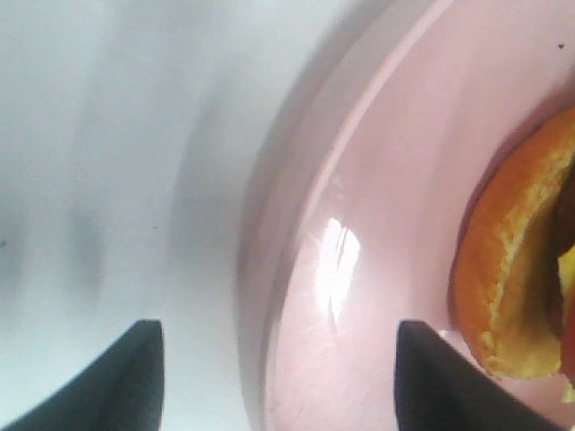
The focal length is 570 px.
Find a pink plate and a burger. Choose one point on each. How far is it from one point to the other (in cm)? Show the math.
Pink plate: pixel (491, 46), depth ≈ 18.1 cm
Burger: pixel (549, 293), depth ≈ 18.9 cm
Gap in the image plane ≈ 8.3 cm
Depth gap = 18.9 - 18.1 = 0.8 cm
Straight-line distance = √(gap in the image plane² + depth gap²) = √(8.3² + 0.8²) = 8.3 cm
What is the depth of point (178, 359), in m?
0.158
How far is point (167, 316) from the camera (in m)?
0.151
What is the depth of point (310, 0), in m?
0.140
